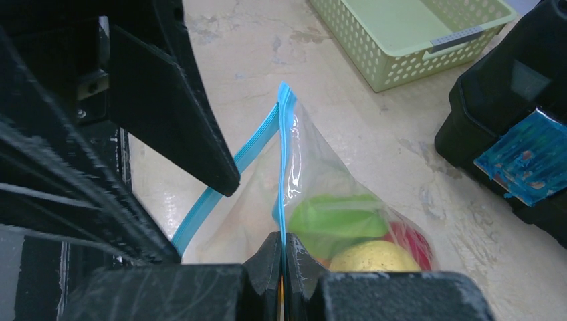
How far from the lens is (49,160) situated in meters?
0.076

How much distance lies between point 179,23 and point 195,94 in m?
0.029

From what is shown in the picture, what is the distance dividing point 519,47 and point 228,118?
34.2 cm

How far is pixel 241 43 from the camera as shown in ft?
1.655

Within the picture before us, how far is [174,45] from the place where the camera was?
117mm

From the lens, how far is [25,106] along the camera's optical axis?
0.072 metres

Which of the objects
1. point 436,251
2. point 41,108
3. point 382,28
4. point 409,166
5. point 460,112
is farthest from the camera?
point 382,28

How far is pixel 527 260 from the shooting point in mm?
326

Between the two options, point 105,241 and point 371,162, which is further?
point 371,162

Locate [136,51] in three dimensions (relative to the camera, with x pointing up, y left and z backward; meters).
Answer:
(0.047, 0.063, -0.119)

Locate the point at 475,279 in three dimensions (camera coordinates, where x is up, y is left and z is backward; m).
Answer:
(-0.128, -0.207, -0.318)

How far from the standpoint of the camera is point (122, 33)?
117 mm

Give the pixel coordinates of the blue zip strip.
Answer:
(284, 154)

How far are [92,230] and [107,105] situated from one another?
76 millimetres

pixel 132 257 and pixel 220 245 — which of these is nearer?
pixel 132 257

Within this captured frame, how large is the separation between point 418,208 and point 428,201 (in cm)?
1.7

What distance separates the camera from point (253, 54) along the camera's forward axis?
491mm

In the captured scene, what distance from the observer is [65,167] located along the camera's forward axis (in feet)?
0.257
